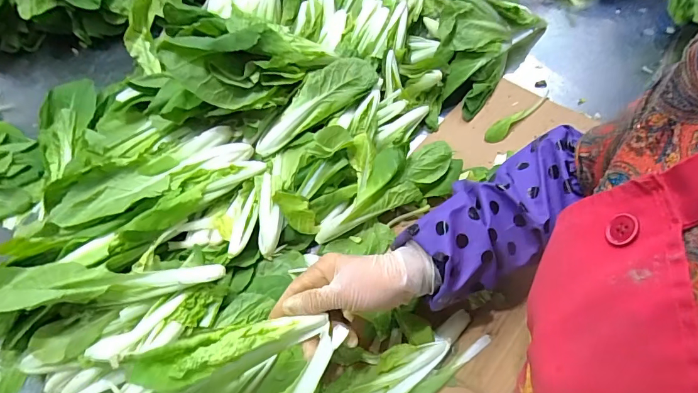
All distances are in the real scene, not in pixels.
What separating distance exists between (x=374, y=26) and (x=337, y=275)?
40.1 centimetres

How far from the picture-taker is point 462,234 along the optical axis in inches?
14.00

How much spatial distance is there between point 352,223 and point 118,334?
0.839ft

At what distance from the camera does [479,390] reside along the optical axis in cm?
39.6

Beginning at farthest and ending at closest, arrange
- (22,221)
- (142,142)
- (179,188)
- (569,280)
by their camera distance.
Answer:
(22,221) → (142,142) → (179,188) → (569,280)

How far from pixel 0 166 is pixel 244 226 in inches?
13.92

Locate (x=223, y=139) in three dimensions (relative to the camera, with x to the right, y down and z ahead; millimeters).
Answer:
(-146, -66, 512)

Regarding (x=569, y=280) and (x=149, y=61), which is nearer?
(x=569, y=280)

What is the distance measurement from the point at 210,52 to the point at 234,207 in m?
0.17

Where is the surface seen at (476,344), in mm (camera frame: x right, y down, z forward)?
(136, 157, 426)

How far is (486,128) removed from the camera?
0.59 meters

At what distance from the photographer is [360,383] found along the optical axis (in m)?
0.42

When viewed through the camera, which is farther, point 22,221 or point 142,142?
point 22,221

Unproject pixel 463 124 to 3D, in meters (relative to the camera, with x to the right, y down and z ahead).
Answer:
(0.167, -0.104, 0.594)

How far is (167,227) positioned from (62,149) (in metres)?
0.23

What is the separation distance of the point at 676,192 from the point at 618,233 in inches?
1.46

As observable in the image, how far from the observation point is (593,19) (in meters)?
0.71

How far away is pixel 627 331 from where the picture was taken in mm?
200

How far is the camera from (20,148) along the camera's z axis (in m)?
0.59

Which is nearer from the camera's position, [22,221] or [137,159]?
[137,159]

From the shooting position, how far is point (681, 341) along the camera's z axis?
0.18 m

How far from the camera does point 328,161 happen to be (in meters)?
0.51

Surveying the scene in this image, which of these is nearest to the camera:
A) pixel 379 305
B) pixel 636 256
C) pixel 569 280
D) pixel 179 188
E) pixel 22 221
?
pixel 636 256
